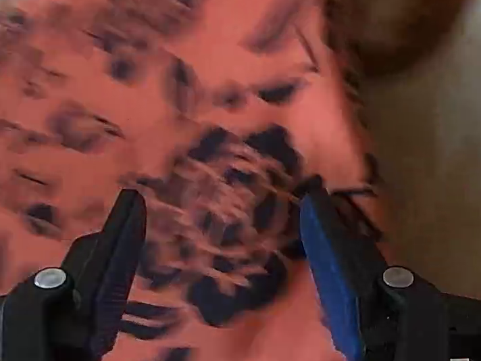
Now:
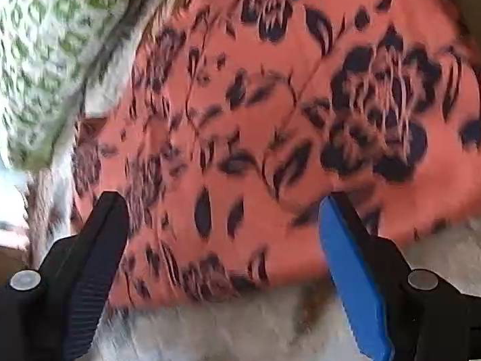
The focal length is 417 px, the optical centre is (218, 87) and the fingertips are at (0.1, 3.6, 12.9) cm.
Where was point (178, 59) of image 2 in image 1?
[17, 54]
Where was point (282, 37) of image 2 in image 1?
[131, 80]
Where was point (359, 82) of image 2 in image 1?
[205, 174]
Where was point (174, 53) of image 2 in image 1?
[17, 44]
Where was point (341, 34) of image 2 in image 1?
[202, 106]
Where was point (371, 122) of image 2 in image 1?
[202, 229]
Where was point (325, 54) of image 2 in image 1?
[175, 123]
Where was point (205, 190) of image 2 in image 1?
[5, 230]
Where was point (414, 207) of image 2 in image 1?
[240, 359]
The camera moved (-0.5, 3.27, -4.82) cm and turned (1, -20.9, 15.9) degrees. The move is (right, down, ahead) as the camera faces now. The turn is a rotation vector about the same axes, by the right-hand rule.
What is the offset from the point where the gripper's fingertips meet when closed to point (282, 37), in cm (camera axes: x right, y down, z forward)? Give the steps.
Match in image 1: (131, 80)
Lens distortion: small
With the camera's turn undone = (131, 80) rotated by (-1, 20.9, -15.9) degrees = (285, 90)
Disparity in y = 90 - 37 = 53 px
Pixels from centre = 90 - 87 = 3 px
Depth = (focal length * move down - pixels from centre * move ahead) / disparity = (417 * 3.27 - 3 * (-4.82)) / 53 = (1363.59 - (-14.46)) / 53 = 1378.05 / 53 = 26.0 cm
Right of the camera = (x - centre x) * depth / focal length = (282 - 218) * 26.0 / 417 = 4.0 cm
Down from the camera = (y - centre y) * depth / focal length = (37 - 87) * 26.0 / 417 = -3.1 cm
Offset = (right, down, depth) - fingertips = (4.0, -3.1, 26.0) - (0.1, 3.6, 12.9) = (3.9, -6.7, 13.1) cm
Would the fingertips close on that exact spot? no
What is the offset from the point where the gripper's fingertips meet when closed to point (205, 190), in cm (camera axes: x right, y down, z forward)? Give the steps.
Match in image 1: (5, 230)
Lens distortion: too large to triangulate
Depth by eye ≈ 26.0 cm
Right of the camera ≈ -0.8 cm
Down from the camera ≈ 6.6 cm
Offset = (right, down, depth) - fingertips = (-0.8, 6.6, 26.0) - (0.1, 3.6, 12.9) = (-0.9, 3.0, 13.1) cm
Would the fingertips close on that exact spot? no
